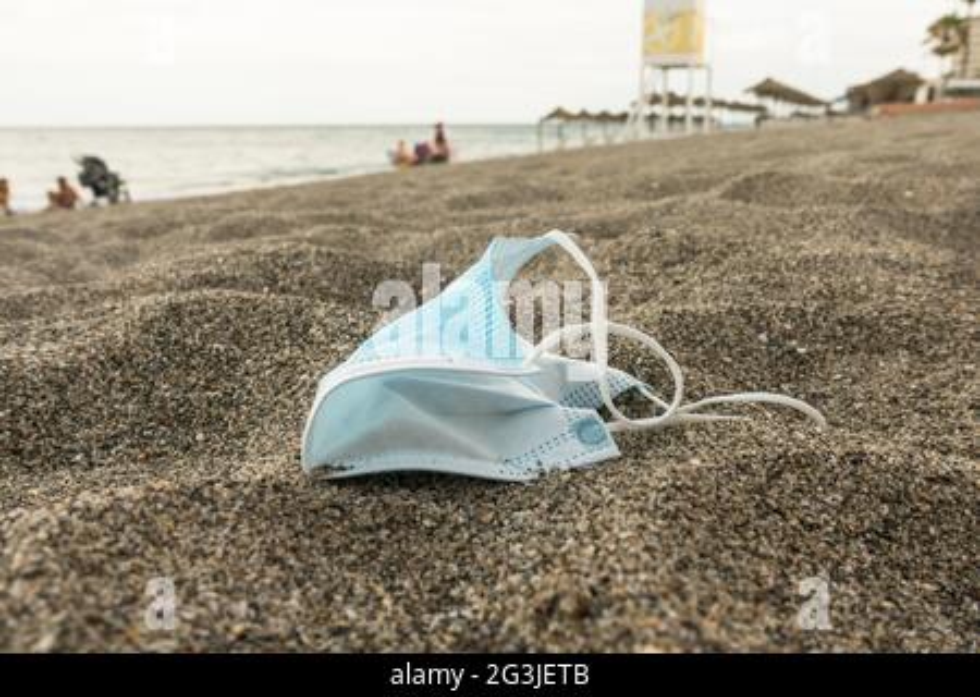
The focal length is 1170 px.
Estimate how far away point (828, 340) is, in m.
0.66
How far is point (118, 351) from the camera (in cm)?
62.3
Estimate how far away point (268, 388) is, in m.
0.59
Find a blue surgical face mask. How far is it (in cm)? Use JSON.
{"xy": [491, 388], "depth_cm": 47.7}
